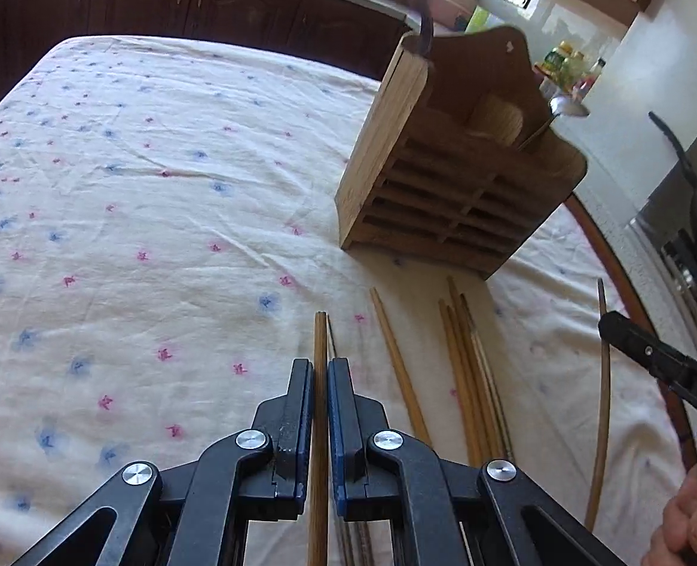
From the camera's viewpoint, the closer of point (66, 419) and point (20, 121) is point (66, 419).
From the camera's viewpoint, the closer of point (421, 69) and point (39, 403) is point (39, 403).
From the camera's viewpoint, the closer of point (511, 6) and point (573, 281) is point (573, 281).
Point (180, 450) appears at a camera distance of 14.1 centimeters.
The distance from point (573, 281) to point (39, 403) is 49.5 centimeters.
